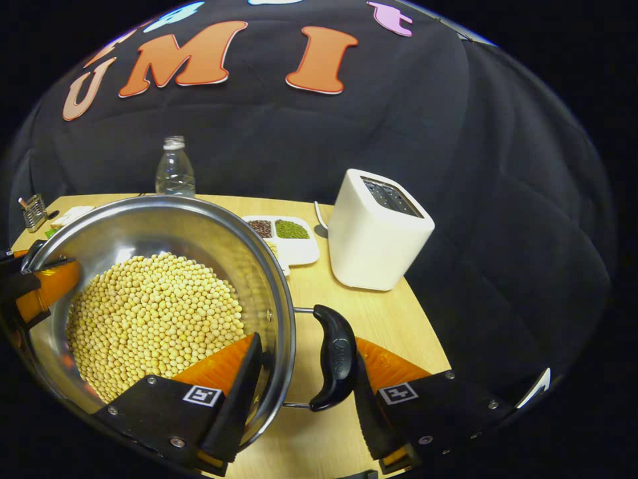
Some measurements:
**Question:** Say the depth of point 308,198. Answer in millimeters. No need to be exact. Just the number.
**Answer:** 703

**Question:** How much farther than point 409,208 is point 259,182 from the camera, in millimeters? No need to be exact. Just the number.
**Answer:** 271

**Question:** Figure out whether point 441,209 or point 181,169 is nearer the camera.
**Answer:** point 181,169

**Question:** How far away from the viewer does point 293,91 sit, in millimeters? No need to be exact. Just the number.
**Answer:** 449

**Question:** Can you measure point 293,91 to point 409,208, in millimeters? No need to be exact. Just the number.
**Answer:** 465

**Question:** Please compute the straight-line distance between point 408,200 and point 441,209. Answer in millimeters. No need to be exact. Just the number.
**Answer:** 424

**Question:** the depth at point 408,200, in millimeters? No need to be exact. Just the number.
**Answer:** 370

